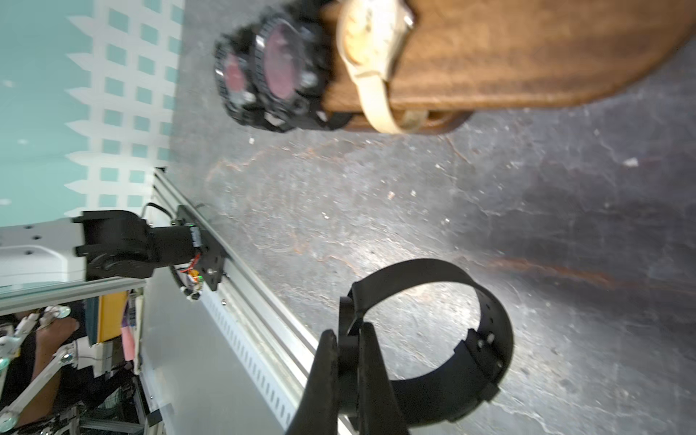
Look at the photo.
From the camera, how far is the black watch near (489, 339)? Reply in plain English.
Seen from the camera, the black watch near (489, 339) lies at a depth of 10.9 centimeters.
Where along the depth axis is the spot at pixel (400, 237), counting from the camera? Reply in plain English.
The distance from the camera to the spot at pixel (400, 237) is 19.9 centimeters.
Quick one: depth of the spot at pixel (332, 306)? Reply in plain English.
The depth of the spot at pixel (332, 306) is 24.6 centimeters.
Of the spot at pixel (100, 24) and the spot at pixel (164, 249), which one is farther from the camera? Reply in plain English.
Of the spot at pixel (164, 249) and the spot at pixel (100, 24), the more distant from the viewpoint is the spot at pixel (100, 24).
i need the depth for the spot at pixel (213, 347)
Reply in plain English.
Measured from the camera, the spot at pixel (213, 347) is 41.3 centimeters away.
